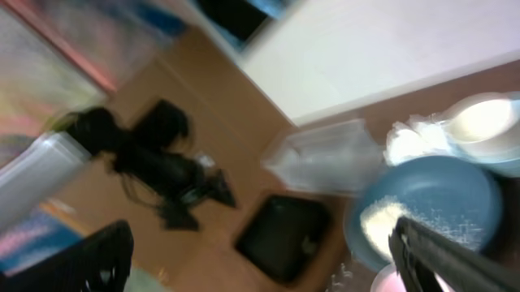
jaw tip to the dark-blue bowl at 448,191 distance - 405 millimetres
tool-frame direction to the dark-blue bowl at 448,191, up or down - down
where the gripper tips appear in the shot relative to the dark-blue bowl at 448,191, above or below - below
